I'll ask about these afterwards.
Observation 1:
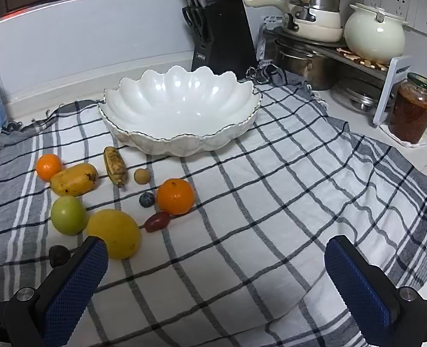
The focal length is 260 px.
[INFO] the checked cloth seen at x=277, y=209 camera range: 34.2 centimeters
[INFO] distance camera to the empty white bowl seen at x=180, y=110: 52.3 centimeters
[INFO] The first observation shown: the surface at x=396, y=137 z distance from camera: 48.4 centimeters
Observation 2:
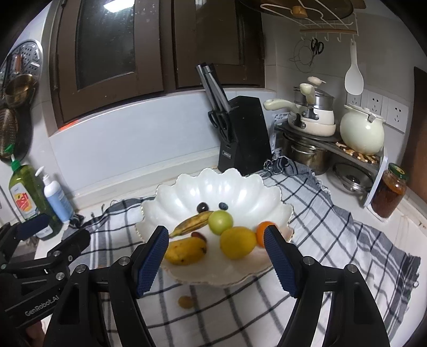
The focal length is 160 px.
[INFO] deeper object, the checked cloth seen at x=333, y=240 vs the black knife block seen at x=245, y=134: the black knife block
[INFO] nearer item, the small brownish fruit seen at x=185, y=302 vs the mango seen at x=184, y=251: the small brownish fruit
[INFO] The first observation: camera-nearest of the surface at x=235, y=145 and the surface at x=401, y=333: the surface at x=401, y=333
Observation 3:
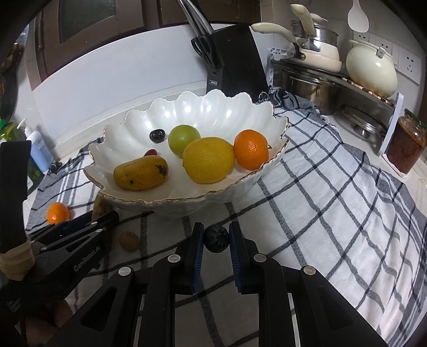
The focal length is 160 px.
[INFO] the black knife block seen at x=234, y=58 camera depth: 29.9 centimeters
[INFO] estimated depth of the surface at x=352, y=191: 18.6 centimeters
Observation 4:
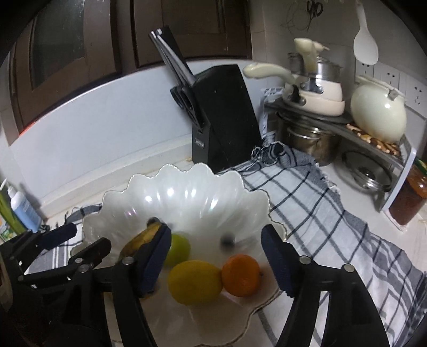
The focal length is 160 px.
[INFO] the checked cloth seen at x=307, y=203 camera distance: 27.9 centimeters
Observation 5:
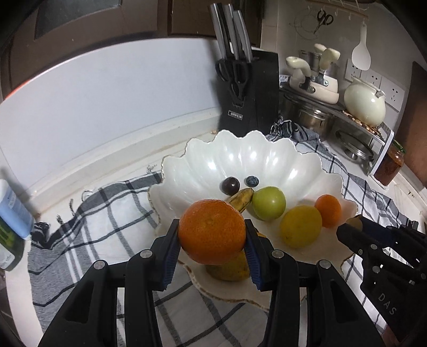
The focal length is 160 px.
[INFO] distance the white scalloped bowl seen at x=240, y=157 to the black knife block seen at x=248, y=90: 14.8 centimeters
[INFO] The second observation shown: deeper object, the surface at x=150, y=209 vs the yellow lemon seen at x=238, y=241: the surface at x=150, y=209
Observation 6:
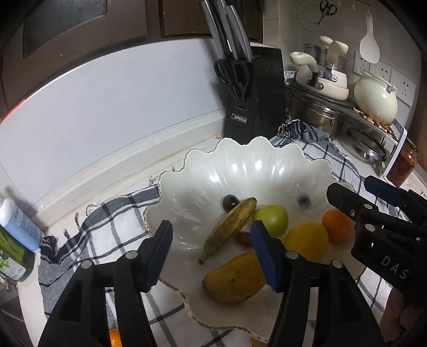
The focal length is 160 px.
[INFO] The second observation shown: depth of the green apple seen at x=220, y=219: 29.5 centimeters
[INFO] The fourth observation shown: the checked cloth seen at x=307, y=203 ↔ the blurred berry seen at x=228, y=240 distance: 16.9 centimeters
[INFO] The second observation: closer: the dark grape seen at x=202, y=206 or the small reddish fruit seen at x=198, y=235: the small reddish fruit
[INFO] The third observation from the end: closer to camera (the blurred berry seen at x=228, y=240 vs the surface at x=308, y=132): the blurred berry seen at x=228, y=240
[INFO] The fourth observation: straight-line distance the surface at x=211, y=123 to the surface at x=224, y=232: 19.4 centimeters
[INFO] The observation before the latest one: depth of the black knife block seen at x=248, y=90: 30.0 centimeters
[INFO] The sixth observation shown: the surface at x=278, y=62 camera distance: 25.1 centimeters
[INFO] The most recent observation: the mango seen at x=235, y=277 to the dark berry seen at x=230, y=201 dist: 11.5 centimeters
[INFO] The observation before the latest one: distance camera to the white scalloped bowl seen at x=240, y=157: 29.2 centimeters
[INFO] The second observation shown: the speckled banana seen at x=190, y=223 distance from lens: 30.6 centimeters
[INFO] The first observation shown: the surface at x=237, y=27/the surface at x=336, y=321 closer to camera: the surface at x=336, y=321
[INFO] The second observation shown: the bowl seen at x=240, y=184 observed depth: 38.7 centimeters
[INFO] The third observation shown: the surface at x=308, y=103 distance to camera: 34.5 centimeters
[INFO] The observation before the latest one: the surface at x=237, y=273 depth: 14.2 centimeters
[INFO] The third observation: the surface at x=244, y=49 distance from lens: 28.7 centimeters
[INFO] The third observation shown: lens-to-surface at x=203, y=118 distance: 30.6 centimeters
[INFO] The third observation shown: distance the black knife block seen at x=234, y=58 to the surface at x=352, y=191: 35.9 centimeters
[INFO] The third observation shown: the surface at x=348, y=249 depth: 13.3 centimeters
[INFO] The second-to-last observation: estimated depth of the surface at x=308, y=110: 38.8 centimeters
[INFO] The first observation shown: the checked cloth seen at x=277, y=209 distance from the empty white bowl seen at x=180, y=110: 29.3 centimeters
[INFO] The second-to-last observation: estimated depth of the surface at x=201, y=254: 8.8 centimeters
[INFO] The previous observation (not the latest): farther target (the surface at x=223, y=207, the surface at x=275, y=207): the surface at x=275, y=207
